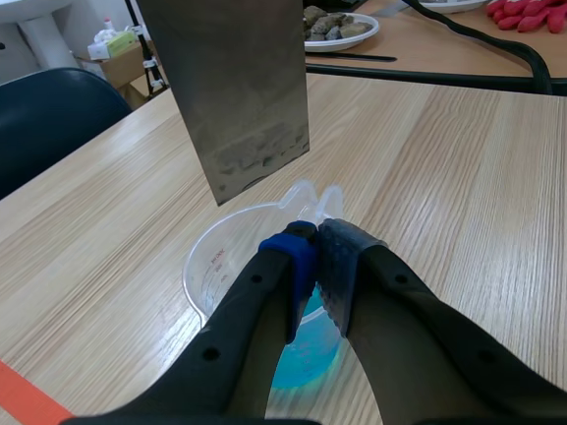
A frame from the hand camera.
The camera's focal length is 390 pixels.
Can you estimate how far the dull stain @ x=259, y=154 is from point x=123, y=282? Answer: 23.9cm
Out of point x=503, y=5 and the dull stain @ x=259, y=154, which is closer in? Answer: the dull stain @ x=259, y=154
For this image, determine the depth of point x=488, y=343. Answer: 7.0cm
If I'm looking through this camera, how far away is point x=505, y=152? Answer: 39.2cm
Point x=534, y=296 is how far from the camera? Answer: 26.6cm
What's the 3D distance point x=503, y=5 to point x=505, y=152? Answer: 41.3cm
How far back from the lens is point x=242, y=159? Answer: 14.1cm
